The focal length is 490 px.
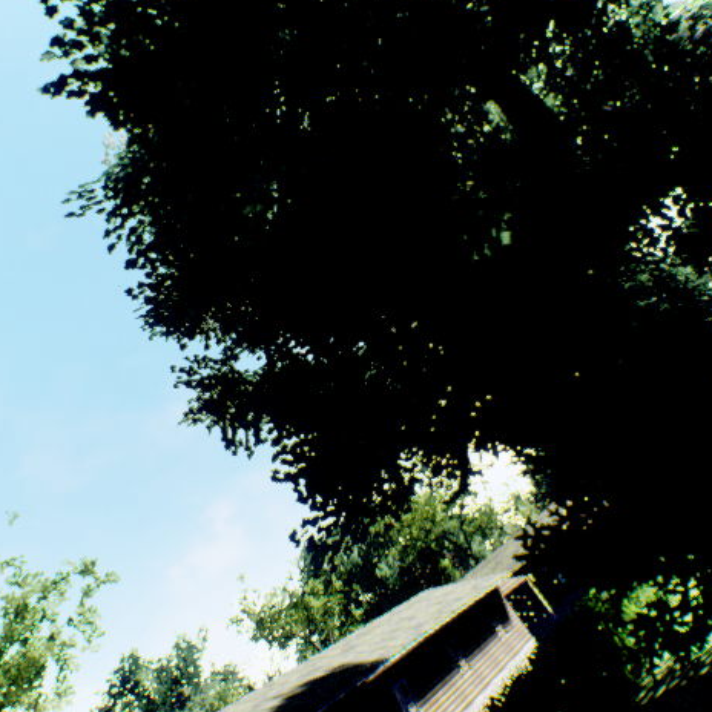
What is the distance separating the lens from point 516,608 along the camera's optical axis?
41576mm

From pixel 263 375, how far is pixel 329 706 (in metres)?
13.5

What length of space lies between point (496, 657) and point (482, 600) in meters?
3.30

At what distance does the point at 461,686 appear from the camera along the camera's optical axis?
25.9 meters

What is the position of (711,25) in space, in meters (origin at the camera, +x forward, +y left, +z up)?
(16.28, -12.07, 11.36)

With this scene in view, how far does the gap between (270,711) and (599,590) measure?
1467 centimetres

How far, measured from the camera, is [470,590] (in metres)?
31.7

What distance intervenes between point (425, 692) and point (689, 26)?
29.2m

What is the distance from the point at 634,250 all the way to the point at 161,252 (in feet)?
61.8

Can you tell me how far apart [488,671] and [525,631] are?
5722 millimetres

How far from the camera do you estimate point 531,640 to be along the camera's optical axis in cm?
3197

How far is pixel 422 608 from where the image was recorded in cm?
3089

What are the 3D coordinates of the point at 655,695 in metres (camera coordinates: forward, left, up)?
(14.27, -7.80, -8.79)

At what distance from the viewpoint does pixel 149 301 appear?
17992mm

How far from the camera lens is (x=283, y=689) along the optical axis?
904 inches

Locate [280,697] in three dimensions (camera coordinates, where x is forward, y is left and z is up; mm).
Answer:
(21888, 3286, -14041)

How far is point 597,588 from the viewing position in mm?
12249

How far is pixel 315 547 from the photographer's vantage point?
63.3 ft
